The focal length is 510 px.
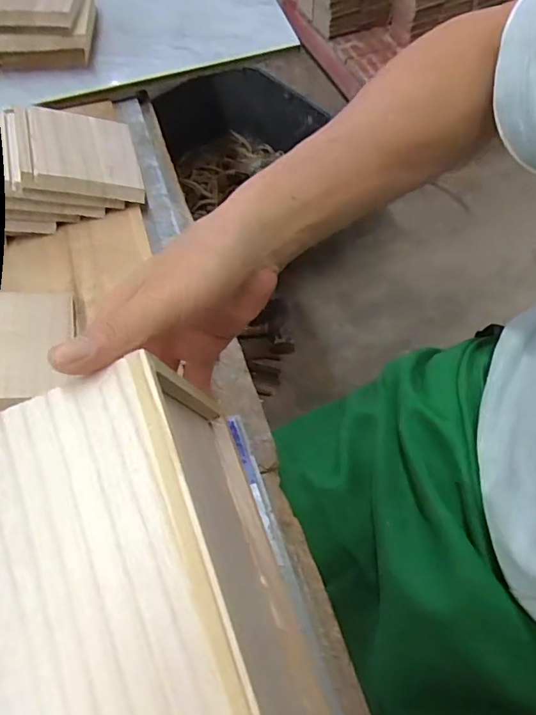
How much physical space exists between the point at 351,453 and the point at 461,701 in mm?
166

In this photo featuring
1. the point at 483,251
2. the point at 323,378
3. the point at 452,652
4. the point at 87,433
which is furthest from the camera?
the point at 483,251

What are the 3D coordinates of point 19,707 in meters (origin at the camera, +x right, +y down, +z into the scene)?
(-0.088, 0.124, 0.180)

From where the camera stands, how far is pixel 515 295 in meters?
1.236

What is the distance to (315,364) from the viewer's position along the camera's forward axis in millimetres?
1121

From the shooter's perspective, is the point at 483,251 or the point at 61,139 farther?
the point at 483,251

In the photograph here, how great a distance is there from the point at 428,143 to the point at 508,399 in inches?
6.63

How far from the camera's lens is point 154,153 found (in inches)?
19.05

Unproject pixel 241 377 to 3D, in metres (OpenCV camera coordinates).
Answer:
(-0.020, 0.015, 0.380)

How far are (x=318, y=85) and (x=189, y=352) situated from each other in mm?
1610

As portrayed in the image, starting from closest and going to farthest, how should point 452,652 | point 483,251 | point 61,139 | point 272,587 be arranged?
1. point 272,587
2. point 452,652
3. point 61,139
4. point 483,251

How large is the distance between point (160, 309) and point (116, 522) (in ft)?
0.308

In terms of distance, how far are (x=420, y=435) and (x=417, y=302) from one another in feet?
2.958

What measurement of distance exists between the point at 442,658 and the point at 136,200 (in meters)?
0.404

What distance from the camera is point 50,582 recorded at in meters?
0.195

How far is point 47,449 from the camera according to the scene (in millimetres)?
218

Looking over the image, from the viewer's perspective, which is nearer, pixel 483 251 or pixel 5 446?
pixel 5 446

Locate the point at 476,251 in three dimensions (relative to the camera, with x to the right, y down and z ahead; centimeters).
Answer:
(52.6, -26.7, 128.0)

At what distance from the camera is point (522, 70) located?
0.263m

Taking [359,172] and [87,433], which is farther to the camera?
[359,172]

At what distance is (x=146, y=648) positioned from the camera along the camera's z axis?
182 millimetres

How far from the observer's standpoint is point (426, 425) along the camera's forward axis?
368 millimetres

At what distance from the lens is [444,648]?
31.1 centimetres
